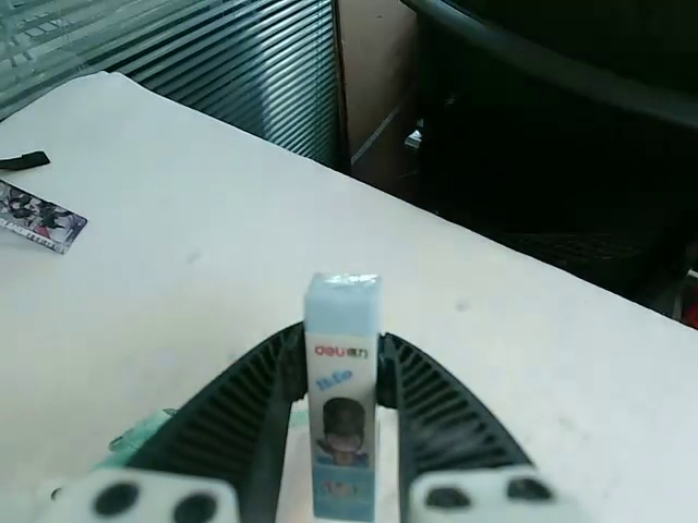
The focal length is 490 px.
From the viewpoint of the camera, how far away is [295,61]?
1.111m

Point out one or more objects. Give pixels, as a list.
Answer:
- eraser (346, 436)

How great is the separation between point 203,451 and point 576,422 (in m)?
0.424

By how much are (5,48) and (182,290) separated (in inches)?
17.22

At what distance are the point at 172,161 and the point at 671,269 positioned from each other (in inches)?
27.45

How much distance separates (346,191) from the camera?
1.925 ft

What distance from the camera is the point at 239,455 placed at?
86 millimetres

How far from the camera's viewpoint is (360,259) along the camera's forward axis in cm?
52.5

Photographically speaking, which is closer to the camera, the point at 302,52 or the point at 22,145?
the point at 22,145

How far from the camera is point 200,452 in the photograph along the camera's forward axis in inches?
3.35

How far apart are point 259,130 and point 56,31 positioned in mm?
483

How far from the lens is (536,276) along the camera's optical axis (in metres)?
0.532

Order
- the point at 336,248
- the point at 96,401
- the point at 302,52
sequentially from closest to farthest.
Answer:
1. the point at 96,401
2. the point at 336,248
3. the point at 302,52

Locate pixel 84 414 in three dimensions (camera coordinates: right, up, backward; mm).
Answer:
(-220, -123, -396)

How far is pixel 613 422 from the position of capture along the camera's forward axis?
436 mm

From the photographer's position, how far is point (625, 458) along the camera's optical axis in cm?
41.7

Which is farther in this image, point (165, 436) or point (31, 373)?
point (31, 373)

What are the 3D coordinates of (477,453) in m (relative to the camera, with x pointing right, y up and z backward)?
(0.021, -0.033, -0.086)
